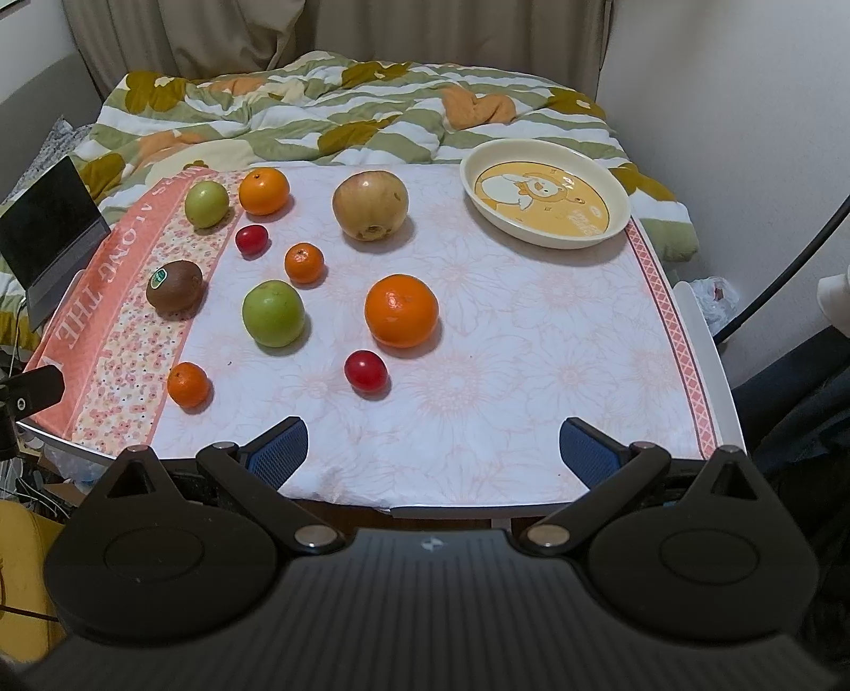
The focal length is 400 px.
Prompt: What is the camera-frame offset (left/right, up/down, forward/back) of the bigger green apple @ <272, 308> relative to the brown kiwi @ <175, 286>? (Unit: inches) Count right and up and forward as positive.
Response: (4.4, -0.9, -0.7)

Prompt: Does the large orange @ <402, 308> stay within the width that fits between gripper fingers opened to 1 inch? True or false?
Response: False.

Prompt: Seen from the wrist camera, is moving the large orange @ <402, 308> toward the bigger green apple a move to the right or to the left?
Response: left

Prompt: For the large orange @ <402, 308> to end up at the little orange @ <264, 190>, does it shift right or left?
Response: left

